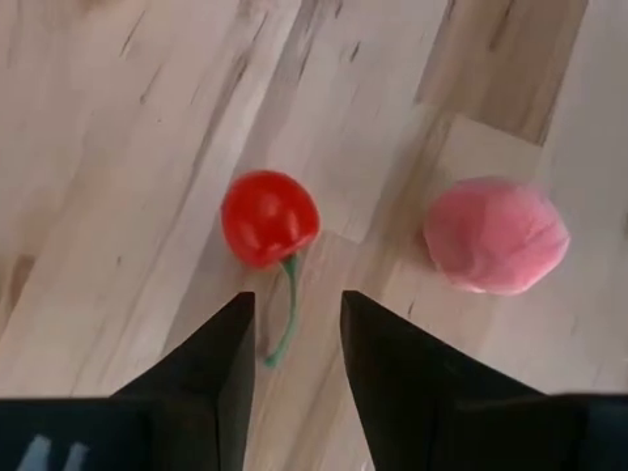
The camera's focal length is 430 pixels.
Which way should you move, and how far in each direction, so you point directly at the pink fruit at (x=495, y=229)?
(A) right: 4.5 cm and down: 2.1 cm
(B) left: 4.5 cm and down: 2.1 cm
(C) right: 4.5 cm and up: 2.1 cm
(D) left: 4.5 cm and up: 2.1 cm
C
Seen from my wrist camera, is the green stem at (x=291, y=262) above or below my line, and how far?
Up: 0.6 cm.
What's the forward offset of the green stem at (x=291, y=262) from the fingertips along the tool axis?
1.4 cm.
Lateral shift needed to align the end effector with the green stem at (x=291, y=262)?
Left: 0.3 cm.
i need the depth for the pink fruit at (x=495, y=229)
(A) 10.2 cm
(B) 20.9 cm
A
